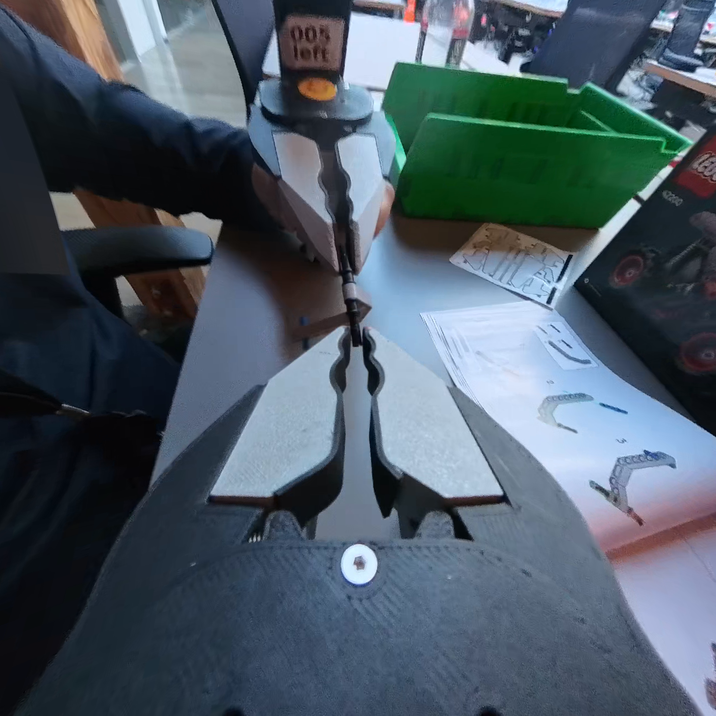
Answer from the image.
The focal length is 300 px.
<question>Please tell me whether point <225, 33> or point <702, 237> is farther from the camera. Tell me briefly.</question>
<answer>Between point <702, 237> and point <225, 33>, the one that lies farther from the camera is point <225, 33>.</answer>
<question>From the viewpoint of this shot, is point <637, 295> under 10cm away? Yes or no?</question>
<answer>No.</answer>
<question>Find the depth of point <694, 293>. Tell me briefly.</question>
<answer>Point <694, 293> sits 22.0cm from the camera.</answer>
<question>When you look at this picture and think about how far things are from the camera, which would you say is nearer, point <413, 485> or point <545, 221>? Tell me briefly.</question>
<answer>Comparing point <413, 485> and point <545, 221>, the smaller distance from the camera belongs to point <413, 485>.</answer>
